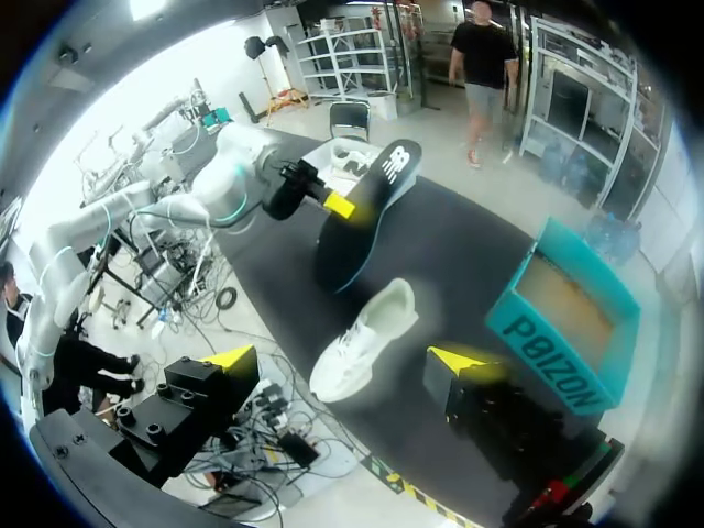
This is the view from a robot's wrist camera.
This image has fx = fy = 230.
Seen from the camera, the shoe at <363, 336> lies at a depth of 36 centimetres.
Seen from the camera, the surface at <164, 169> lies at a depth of 296 centimetres.
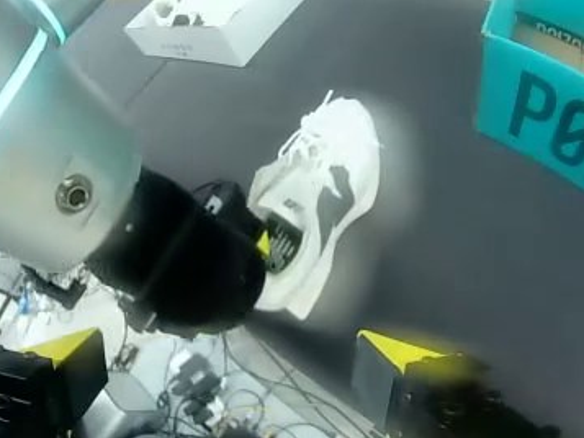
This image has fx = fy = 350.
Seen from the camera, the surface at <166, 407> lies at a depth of 100 centimetres.
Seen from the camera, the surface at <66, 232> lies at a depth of 12 centimetres.
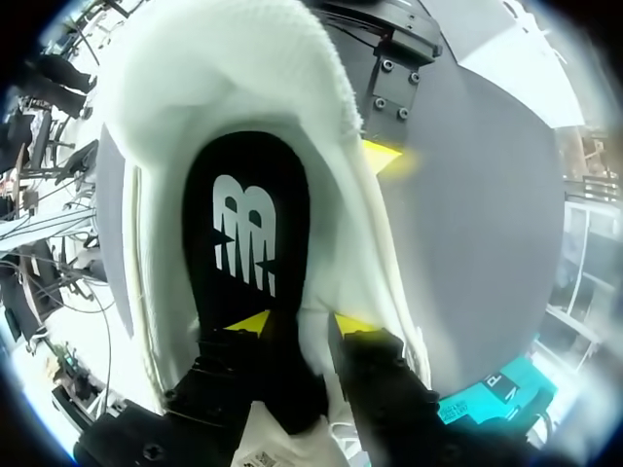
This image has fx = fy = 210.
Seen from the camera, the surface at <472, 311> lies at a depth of 15 centimetres.
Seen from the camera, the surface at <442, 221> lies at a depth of 13 centimetres.
